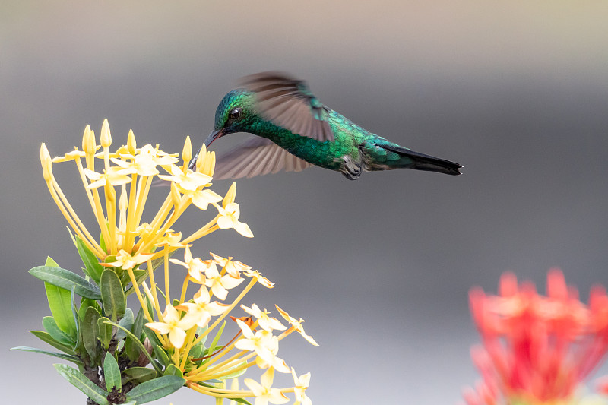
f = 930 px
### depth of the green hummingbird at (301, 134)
302 mm

